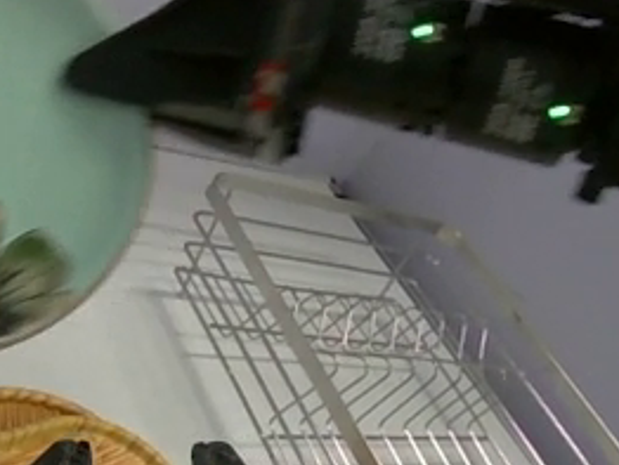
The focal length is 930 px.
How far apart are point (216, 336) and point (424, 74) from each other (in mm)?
418

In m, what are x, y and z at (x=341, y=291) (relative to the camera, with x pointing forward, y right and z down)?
(0.938, 0.030, 0.060)

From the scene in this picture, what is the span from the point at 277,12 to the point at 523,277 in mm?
684

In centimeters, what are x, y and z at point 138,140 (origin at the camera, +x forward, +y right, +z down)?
(38.1, -7.1, -3.7)

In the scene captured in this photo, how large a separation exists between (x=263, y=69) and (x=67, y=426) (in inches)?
9.68

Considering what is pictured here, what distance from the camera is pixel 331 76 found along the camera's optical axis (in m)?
0.375

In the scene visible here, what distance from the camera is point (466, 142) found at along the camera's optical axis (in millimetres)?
386

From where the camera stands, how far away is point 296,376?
30.56 inches

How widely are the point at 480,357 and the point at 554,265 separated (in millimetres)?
122

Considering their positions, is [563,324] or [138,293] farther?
[563,324]

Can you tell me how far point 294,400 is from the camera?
2.428 feet

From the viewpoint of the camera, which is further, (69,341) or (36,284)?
(69,341)

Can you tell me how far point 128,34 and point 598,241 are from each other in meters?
0.672

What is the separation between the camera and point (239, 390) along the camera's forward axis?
2.208 feet

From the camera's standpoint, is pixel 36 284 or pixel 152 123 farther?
pixel 152 123

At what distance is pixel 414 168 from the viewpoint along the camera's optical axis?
1.107 m

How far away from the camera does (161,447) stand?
60.5 cm

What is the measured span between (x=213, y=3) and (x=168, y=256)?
1.425 ft

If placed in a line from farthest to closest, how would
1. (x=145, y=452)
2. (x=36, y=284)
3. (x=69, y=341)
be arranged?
(x=69, y=341) → (x=145, y=452) → (x=36, y=284)

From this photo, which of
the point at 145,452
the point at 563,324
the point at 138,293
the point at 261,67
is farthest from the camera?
the point at 563,324

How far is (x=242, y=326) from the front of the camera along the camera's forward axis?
2.534 ft

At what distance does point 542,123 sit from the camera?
37.1 cm

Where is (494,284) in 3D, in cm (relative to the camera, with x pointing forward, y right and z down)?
(101.3, 19.2, 5.7)
